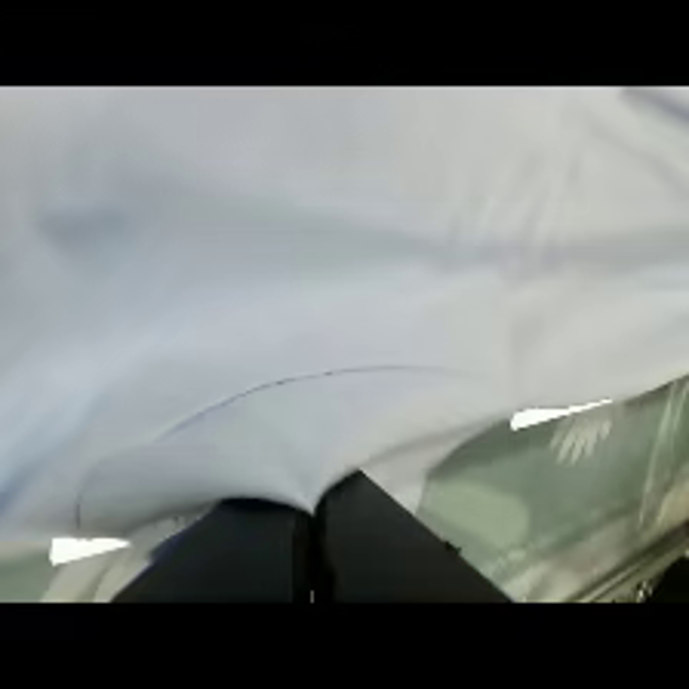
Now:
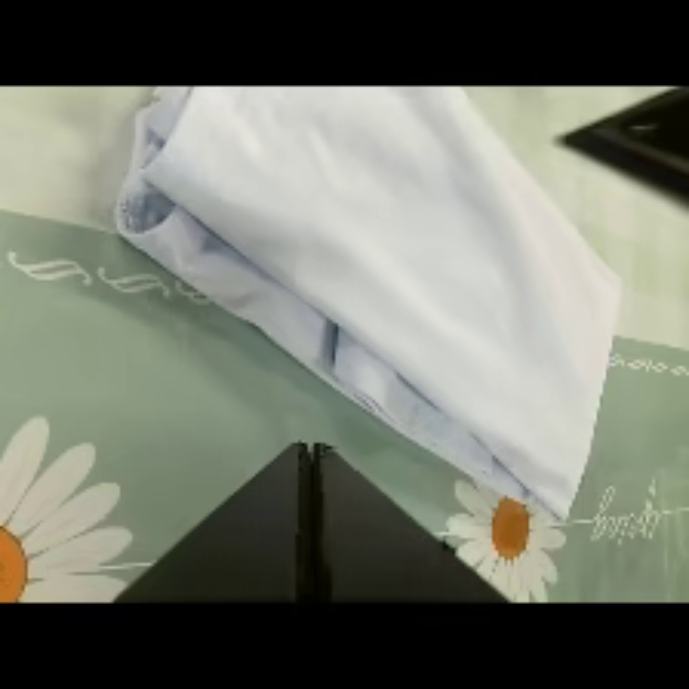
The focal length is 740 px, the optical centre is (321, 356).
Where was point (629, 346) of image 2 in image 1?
out of view
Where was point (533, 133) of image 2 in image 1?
out of view
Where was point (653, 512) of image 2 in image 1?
out of view
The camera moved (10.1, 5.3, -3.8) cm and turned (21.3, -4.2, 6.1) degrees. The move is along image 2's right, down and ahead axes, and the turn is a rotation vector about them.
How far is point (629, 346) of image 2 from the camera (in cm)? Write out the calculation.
Same point in image 1: out of view, so can't triangulate
Estimated depth: about 55.7 cm
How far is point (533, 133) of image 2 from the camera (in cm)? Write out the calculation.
Same point in image 1: out of view, so can't triangulate
Estimated depth: about 49.1 cm
